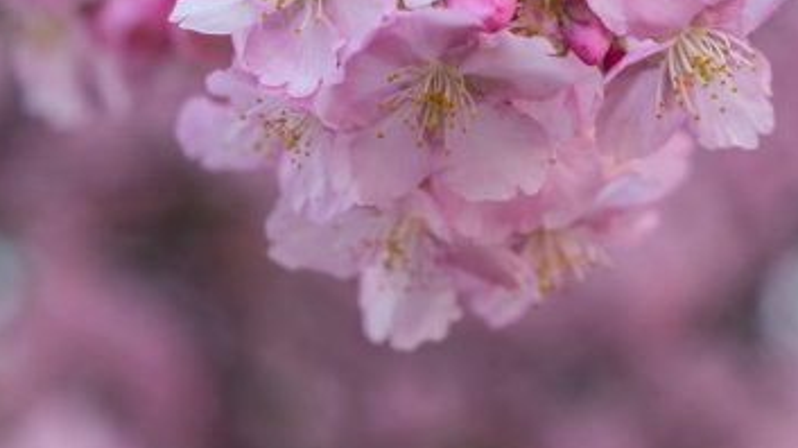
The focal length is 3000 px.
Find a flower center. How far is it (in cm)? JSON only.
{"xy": [704, 66], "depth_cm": 42.6}
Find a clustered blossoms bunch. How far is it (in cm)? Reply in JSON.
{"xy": [482, 32], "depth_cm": 40.9}
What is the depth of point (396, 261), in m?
0.453
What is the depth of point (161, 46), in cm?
51.2
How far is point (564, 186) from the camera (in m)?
0.439
